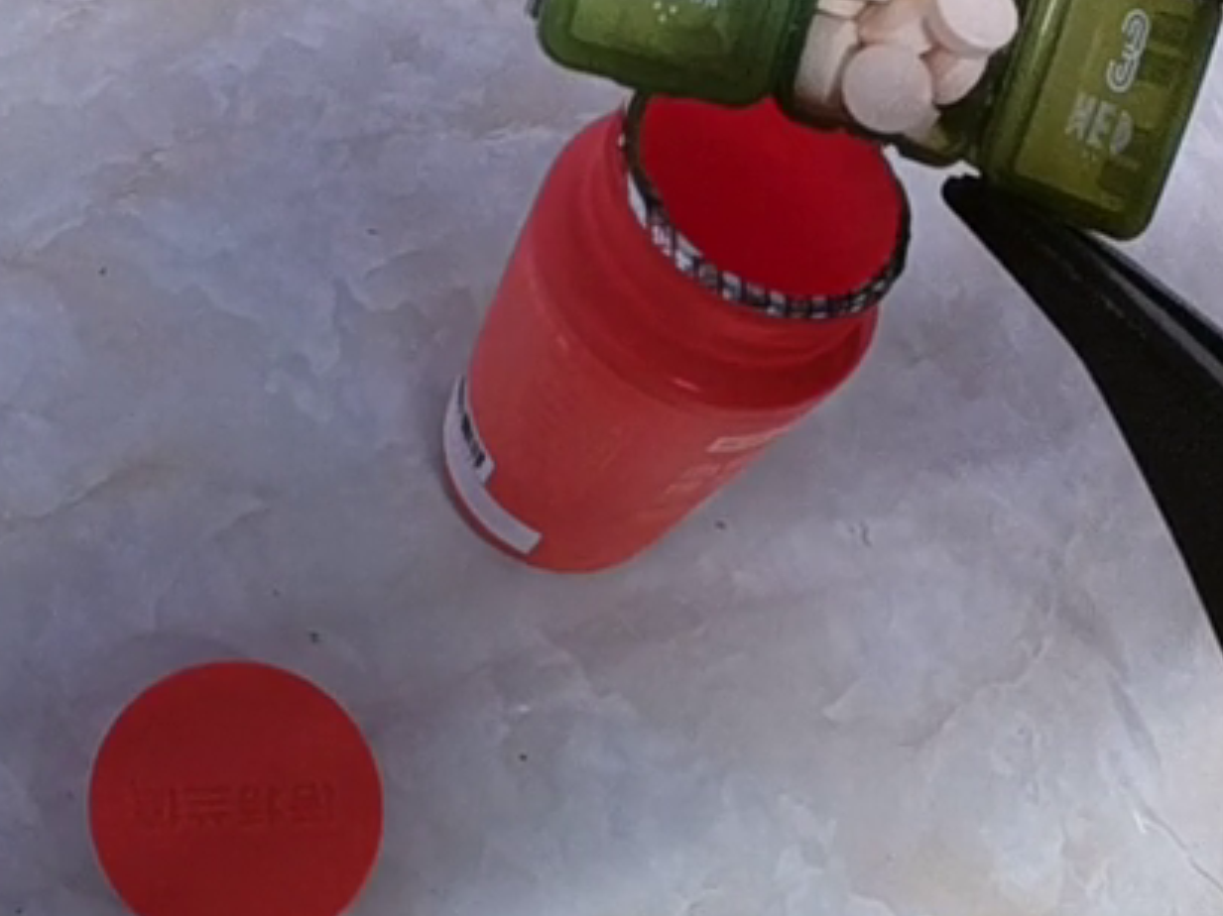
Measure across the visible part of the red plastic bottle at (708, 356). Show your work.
Physical span ≈ 4.9 cm
Opposite edges: (508, 271), (818, 403)
Span in pixels = √((818 - 508)² + (403 - 271)²) = 337 px
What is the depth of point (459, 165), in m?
0.24
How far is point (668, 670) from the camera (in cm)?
21.6
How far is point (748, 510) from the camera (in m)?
0.23
